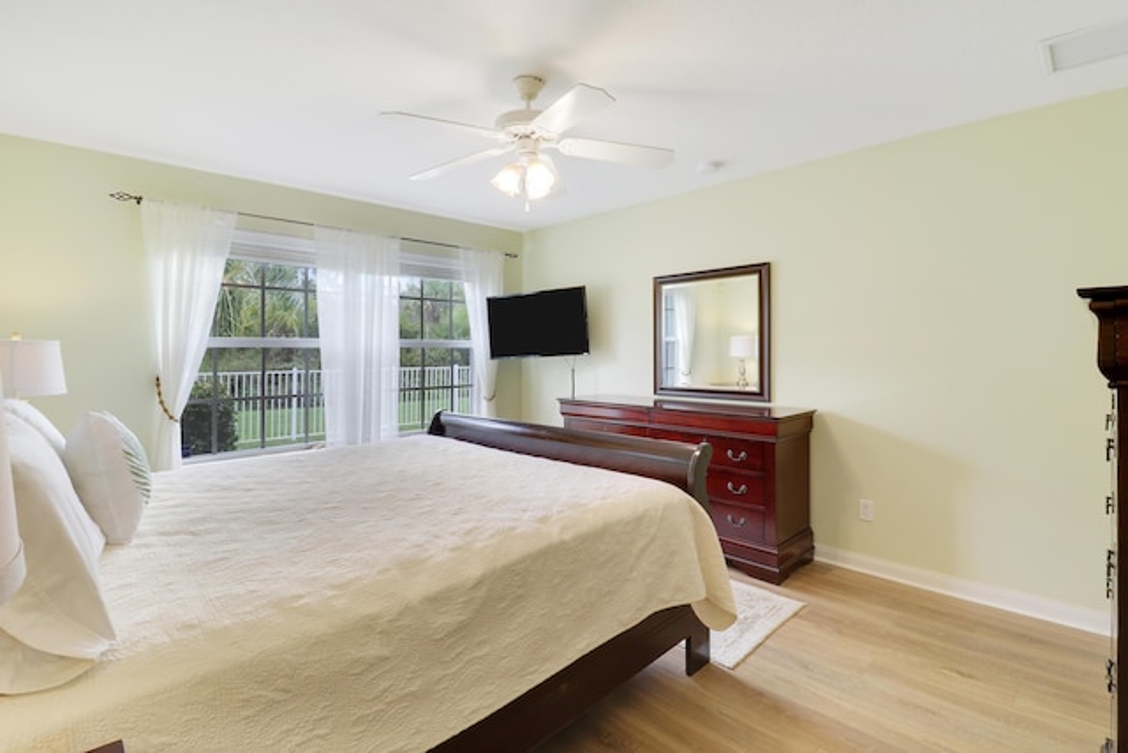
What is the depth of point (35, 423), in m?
1.729
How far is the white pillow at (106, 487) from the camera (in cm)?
148.8
